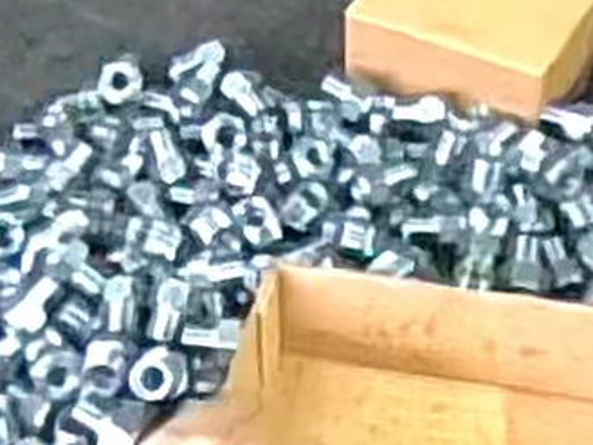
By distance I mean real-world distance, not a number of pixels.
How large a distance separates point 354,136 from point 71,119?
151mm

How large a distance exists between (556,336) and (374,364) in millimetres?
73

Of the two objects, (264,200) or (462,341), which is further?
(264,200)

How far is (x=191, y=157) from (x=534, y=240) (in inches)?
7.27

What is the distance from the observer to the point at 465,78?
0.728 m

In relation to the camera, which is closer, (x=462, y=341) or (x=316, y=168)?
(x=462, y=341)

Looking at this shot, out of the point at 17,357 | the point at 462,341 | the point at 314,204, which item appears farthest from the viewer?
the point at 314,204

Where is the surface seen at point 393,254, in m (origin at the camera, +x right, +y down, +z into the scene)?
(0.045, 0.015, 0.628)

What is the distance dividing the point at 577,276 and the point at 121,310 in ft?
0.690

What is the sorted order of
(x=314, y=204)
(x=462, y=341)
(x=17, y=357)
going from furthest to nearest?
(x=314, y=204)
(x=17, y=357)
(x=462, y=341)

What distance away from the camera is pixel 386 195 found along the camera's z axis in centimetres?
68.2

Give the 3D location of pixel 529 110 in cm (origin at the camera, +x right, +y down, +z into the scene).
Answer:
(12.2, -5.9, 71.1)

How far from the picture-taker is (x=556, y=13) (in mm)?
741

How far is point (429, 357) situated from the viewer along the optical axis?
1.775ft

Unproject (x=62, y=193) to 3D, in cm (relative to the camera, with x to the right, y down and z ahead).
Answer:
(-11.9, -1.5, 68.9)

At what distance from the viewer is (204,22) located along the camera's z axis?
32.00 inches

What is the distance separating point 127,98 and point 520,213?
0.735ft

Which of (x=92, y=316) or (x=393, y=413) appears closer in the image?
(x=393, y=413)

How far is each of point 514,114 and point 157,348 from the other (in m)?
0.246

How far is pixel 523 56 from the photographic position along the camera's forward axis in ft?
2.363

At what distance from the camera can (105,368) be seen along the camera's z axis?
0.567 m

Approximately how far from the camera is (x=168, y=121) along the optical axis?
723mm

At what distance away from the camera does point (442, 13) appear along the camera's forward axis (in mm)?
744
